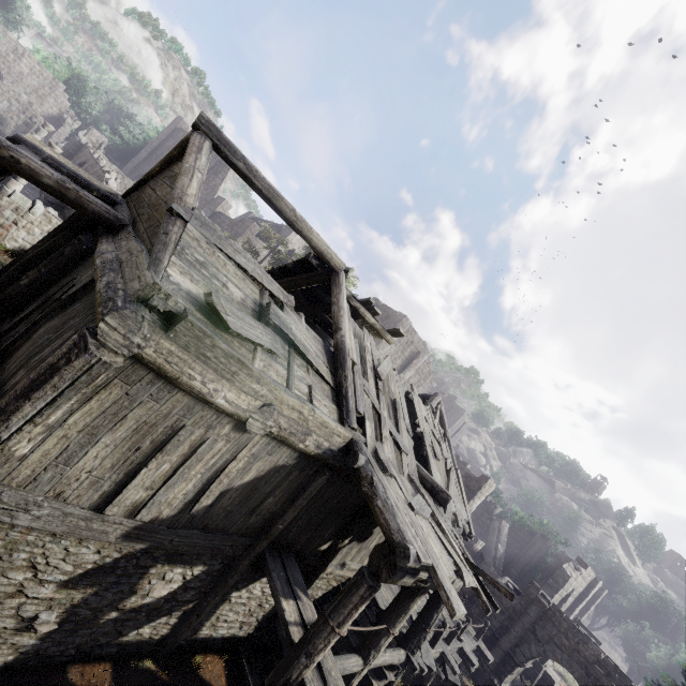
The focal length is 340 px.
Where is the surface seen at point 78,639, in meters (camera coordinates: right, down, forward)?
(-4.30, 4.83, 5.59)

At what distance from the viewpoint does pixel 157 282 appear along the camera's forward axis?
14.0 feet

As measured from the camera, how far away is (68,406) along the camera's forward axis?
386cm

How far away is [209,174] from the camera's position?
3762 cm

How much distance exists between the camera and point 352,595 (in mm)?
5684

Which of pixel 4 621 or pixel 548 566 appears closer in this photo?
pixel 4 621

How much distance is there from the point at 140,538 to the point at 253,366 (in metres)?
3.18

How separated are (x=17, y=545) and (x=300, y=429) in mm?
4025

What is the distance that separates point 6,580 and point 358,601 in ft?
16.3

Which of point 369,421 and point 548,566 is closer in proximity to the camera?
point 369,421

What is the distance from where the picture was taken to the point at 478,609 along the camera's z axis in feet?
57.0

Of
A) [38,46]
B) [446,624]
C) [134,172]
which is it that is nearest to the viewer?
[446,624]

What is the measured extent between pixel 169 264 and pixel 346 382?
448 centimetres

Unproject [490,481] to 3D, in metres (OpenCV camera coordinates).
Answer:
(8.92, 8.40, 20.77)

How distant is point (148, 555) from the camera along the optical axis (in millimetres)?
5605

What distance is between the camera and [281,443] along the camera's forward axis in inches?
249

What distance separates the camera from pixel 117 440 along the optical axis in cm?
460

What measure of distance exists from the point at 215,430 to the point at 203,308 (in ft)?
6.33

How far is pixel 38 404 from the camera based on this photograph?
12.1 ft

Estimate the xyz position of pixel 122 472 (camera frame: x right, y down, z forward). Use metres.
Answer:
(-3.09, 1.81, 4.80)

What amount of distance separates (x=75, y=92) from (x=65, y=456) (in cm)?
4769

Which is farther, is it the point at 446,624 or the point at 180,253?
the point at 446,624

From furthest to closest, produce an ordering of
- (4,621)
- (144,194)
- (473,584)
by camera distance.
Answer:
(144,194), (473,584), (4,621)
